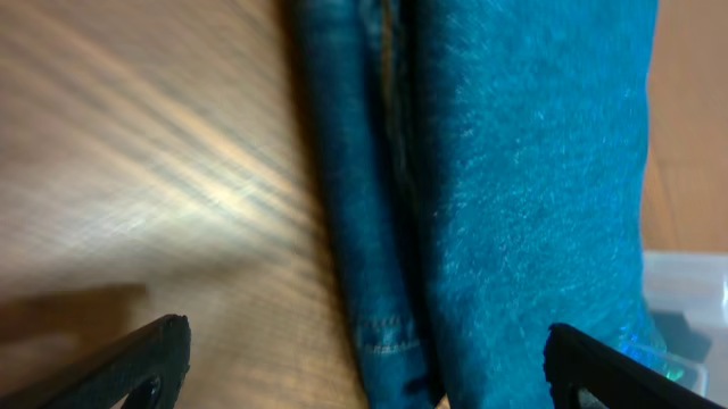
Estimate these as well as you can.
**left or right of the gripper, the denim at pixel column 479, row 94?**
right

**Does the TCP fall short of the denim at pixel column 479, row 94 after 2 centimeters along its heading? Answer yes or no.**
yes

